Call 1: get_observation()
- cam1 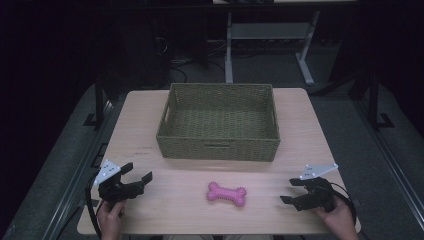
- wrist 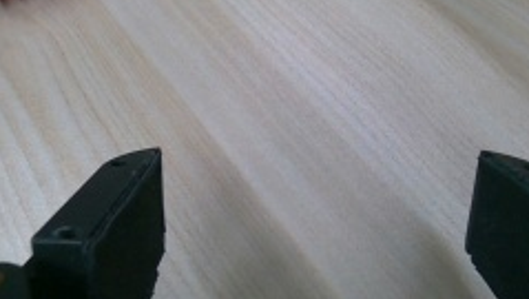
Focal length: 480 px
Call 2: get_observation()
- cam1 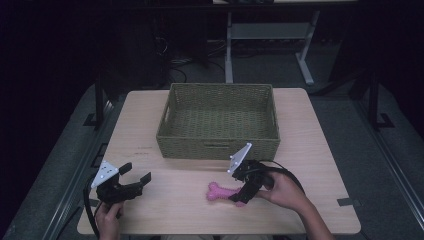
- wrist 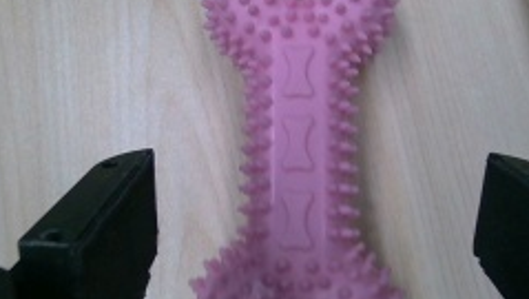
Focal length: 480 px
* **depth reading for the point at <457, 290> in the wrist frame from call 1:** 113 mm.
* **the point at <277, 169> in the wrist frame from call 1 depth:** 131 mm.
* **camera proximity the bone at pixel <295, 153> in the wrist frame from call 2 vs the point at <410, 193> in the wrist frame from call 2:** The bone at pixel <295, 153> in the wrist frame from call 2.
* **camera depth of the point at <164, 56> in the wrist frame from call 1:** 151 mm.
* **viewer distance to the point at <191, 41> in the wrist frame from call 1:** 152 mm.
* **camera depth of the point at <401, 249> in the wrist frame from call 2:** 150 mm.
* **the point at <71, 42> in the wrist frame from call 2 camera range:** 174 mm.
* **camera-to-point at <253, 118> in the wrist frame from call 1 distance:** 138 mm.
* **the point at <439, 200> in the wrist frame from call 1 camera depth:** 122 mm.
